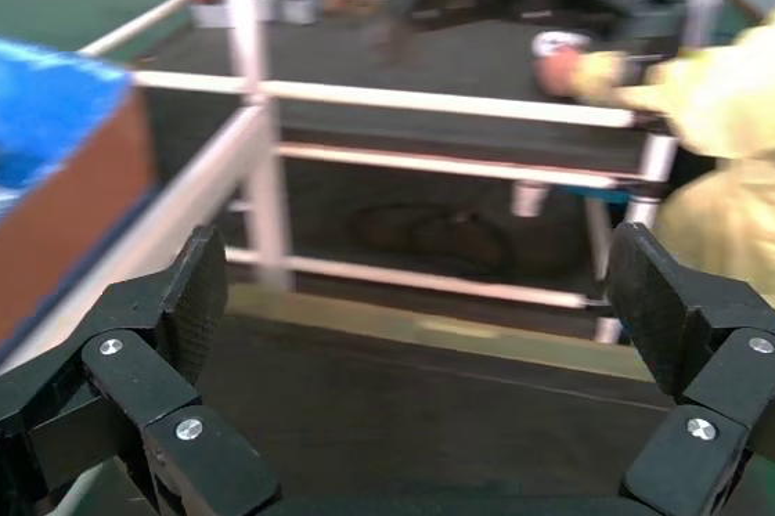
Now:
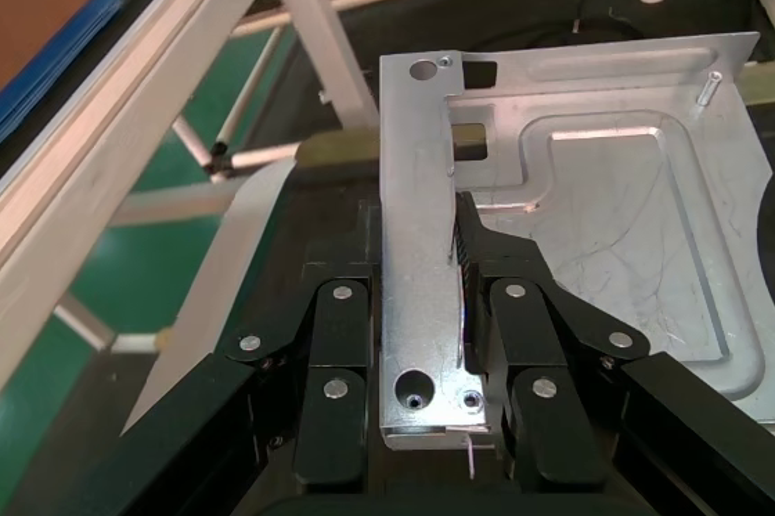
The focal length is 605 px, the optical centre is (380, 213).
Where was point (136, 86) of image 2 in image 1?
[143, 259]
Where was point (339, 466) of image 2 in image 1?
on the gripper
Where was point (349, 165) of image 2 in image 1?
[258, 320]
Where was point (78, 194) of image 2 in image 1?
hidden
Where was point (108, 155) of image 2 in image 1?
hidden
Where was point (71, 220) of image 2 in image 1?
hidden
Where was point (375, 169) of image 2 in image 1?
[277, 330]
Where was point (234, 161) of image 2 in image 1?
hidden
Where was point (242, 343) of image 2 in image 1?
on the gripper
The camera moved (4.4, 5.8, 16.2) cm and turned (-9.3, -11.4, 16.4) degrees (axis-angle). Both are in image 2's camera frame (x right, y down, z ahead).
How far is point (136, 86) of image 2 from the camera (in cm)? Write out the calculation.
Match in image 1: (143, 259)
Lens distortion: small
With the camera's turn undone = (143, 259) rotated by (9.3, 11.4, -16.4) degrees = (281, 207)
Shift in x = 281 - 136 = 145 px
Pixels from centre = 281 - 380 = -99 px
Depth = (focal length * move right - pixels from centre * move ahead) / shift = (605 * 4.4 - (-99) * 16.2) / 145 = (2662 - (-1603.8)) / 145 = 4265.8 / 145 = 29.4 cm
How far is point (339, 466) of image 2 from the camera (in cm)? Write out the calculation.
Match in image 1: it moves with the camera, so can't triangulate
Estimated depth: about 8.1 cm
